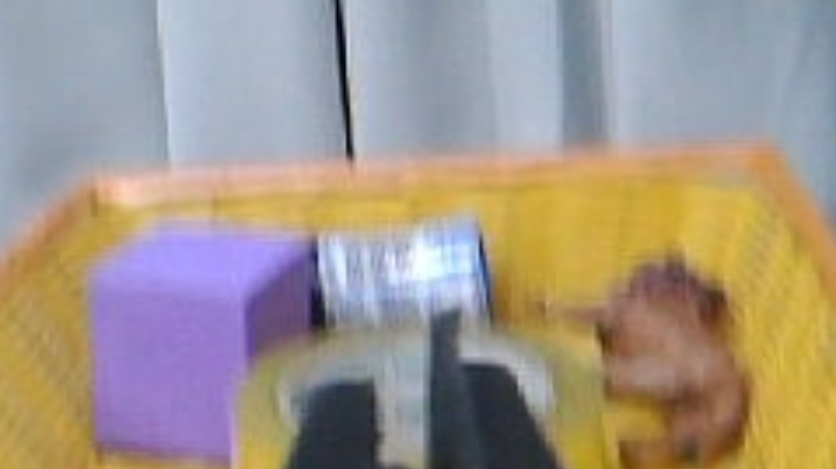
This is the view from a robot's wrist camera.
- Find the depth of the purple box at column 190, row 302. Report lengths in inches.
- Maybe 22.1 inches.
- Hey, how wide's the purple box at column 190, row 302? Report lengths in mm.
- Around 59 millimetres, I'd say.
